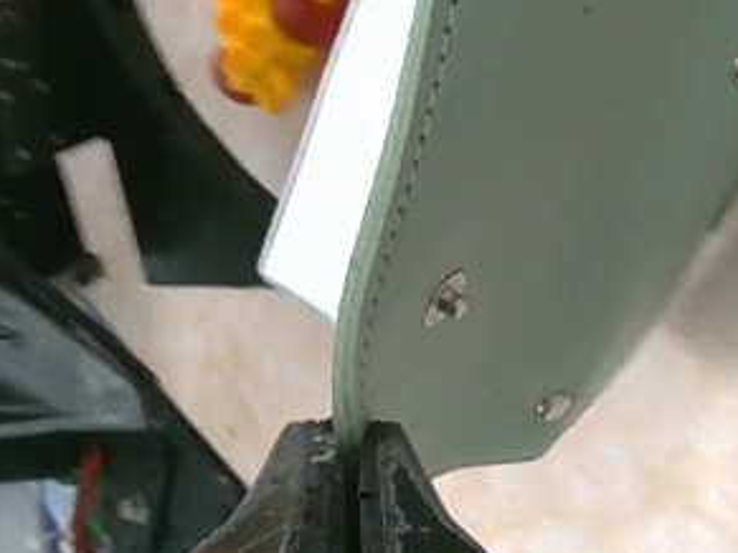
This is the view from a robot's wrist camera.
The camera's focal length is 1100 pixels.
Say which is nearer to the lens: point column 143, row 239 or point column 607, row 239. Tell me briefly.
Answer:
Point column 607, row 239 is closest.
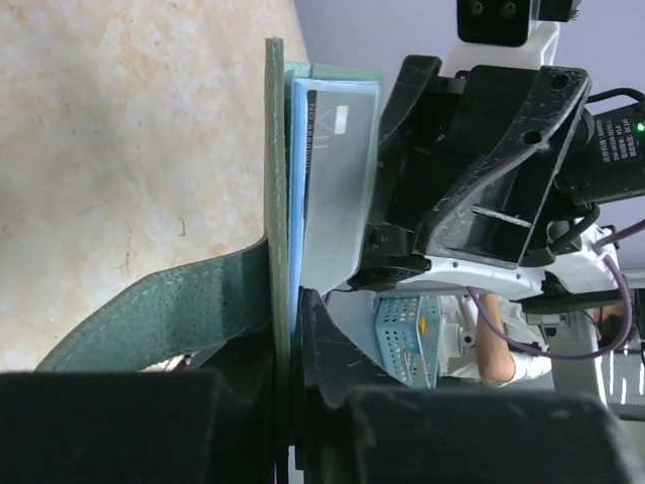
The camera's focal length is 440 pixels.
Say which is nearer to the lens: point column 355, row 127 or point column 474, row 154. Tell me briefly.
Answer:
Point column 355, row 127 is closest.
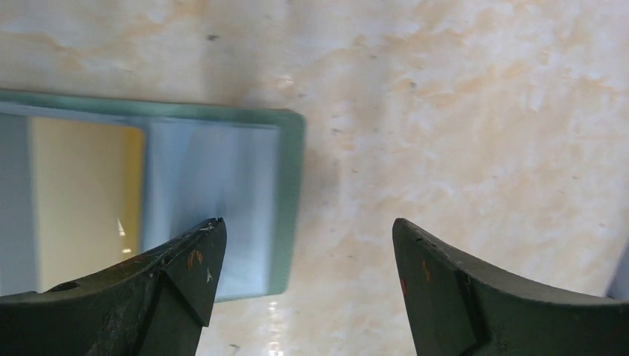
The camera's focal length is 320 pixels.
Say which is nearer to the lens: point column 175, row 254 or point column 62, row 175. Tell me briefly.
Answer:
Point column 175, row 254 is closest.
